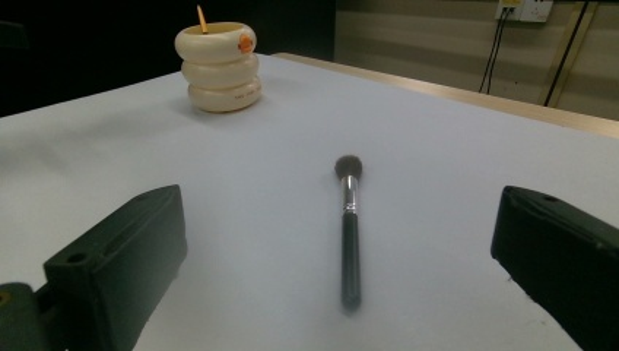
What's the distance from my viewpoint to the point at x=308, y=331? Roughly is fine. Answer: The point at x=308, y=331 sits about 18 centimetres away.
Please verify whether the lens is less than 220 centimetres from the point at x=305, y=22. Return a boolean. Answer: True
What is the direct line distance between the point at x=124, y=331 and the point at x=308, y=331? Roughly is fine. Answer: ~13 centimetres
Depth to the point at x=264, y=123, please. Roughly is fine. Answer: The depth is 39 centimetres.
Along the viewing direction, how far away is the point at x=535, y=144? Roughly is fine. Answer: Close to 32 centimetres.
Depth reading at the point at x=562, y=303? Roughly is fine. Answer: I'd estimate 7 centimetres.
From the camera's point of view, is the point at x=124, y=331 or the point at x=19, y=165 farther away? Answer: That would be the point at x=19, y=165.
